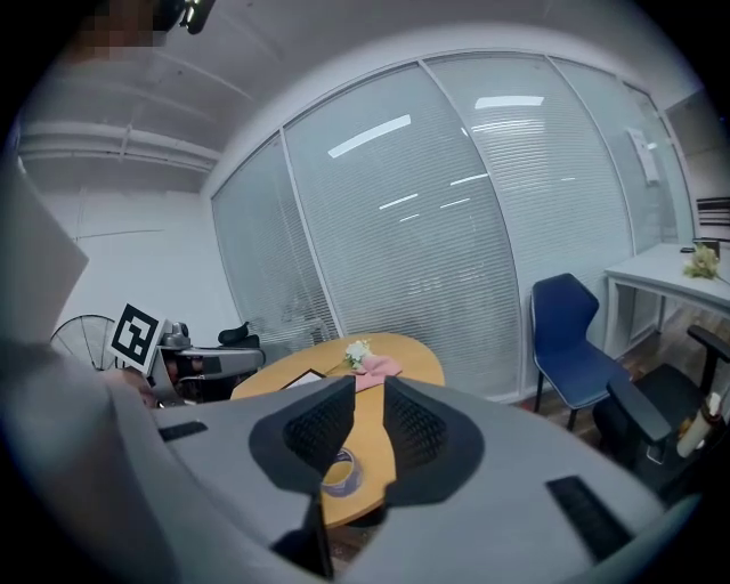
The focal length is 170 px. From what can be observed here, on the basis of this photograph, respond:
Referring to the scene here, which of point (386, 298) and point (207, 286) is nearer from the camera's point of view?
point (386, 298)

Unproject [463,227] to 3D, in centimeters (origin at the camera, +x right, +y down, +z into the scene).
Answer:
(48.5, -32.0, 76.9)

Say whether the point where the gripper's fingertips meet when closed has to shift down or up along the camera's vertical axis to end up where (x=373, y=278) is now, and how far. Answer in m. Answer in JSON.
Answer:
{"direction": "up", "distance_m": 0.123}

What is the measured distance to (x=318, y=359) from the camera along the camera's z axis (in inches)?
32.93

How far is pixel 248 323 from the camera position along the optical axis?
1.356 meters

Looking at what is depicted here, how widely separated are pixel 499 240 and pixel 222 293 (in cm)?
217.5

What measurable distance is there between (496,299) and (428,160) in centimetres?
81.5

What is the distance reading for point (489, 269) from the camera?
2.517 ft

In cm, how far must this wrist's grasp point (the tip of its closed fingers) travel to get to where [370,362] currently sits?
52.1

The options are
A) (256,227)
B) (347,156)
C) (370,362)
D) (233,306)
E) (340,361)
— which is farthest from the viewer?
(233,306)

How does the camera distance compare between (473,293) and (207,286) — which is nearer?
(473,293)

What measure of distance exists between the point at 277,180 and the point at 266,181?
0.426 ft

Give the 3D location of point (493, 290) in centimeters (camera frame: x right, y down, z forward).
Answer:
(65.8, -0.5, 78.0)

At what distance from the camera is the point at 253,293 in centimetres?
133.4

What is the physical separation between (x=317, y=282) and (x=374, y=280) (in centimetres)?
38.7

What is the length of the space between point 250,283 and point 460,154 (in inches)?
68.57

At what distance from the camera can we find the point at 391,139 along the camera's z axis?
77.2 cm

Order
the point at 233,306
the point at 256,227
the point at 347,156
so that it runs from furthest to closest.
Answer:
1. the point at 233,306
2. the point at 256,227
3. the point at 347,156

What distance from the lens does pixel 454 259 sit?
81.7 cm

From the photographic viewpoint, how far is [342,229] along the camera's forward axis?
0.971 metres

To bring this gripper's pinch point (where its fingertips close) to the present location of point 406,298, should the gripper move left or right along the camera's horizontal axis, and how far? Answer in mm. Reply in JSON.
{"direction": "right", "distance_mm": 227}

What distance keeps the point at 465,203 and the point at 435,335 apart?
2.387 ft

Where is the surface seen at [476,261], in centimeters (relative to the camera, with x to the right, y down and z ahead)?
(55.5, -15.0, 78.3)

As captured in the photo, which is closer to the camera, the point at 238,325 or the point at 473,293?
the point at 473,293

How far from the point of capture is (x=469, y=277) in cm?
80.9

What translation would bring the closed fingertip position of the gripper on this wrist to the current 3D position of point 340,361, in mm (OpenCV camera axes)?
(-114, 268, 647)

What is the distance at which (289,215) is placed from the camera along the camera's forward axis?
1069 millimetres
